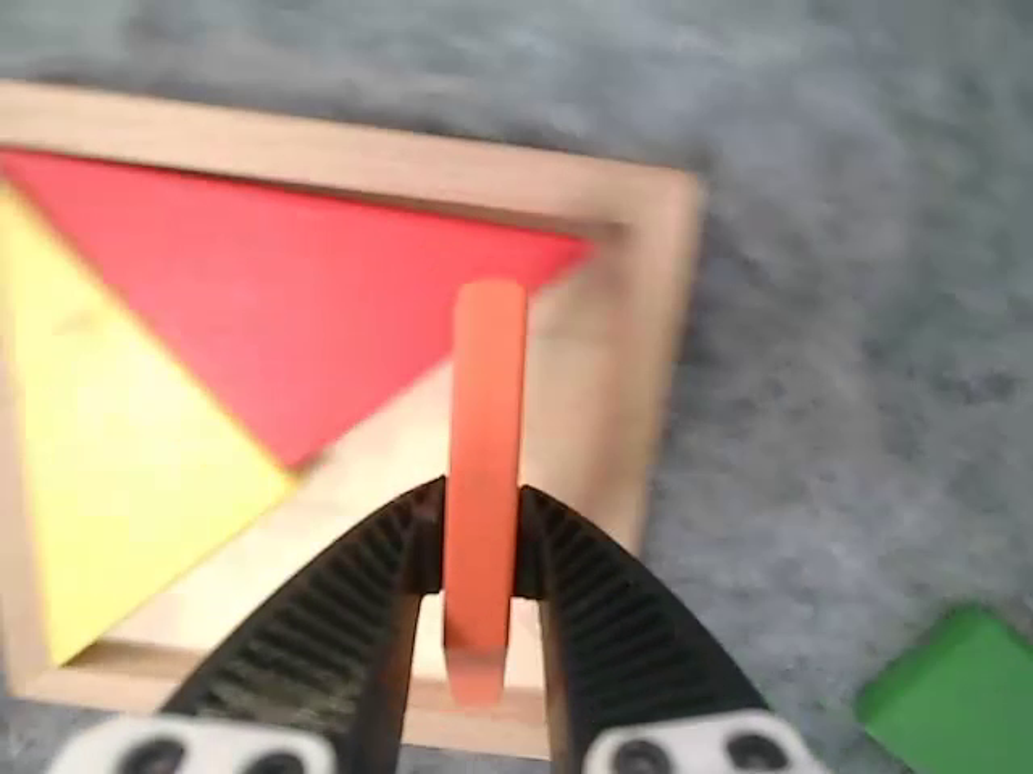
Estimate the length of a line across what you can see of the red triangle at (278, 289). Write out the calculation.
True size ≈ 4.3 cm
Endpoints: (255, 437), (295, 190)
Apparent size = √((295 − 255)² + (437 − 190)²) = 250 px
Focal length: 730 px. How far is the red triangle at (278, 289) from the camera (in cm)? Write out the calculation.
Distance = focal length × true size / apparent size = 730 × 4.3 / 250 = 12.6 cm
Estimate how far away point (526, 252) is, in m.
0.120
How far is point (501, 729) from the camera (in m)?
0.154
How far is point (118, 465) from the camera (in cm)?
13.1
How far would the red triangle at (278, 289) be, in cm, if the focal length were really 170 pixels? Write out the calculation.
Distance = focal length × true size / apparent size = 170 × 4.3 / 250 = 2.9 cm
